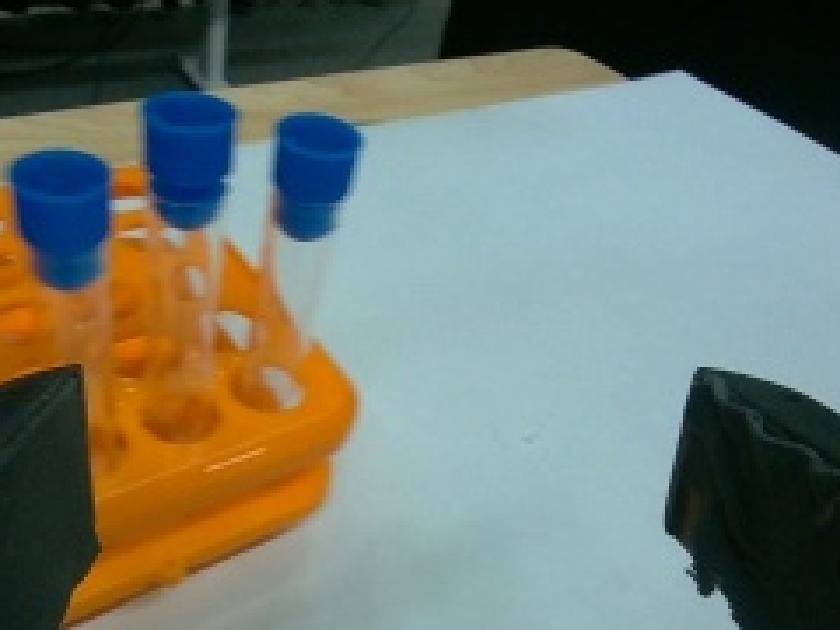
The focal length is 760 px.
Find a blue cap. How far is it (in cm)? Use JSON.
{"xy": [61, 176], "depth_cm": 12.1}
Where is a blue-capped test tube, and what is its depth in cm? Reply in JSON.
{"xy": [320, 145], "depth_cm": 13.6}
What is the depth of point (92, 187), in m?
0.12
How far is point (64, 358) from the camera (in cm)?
14.5
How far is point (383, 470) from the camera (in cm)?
23.3
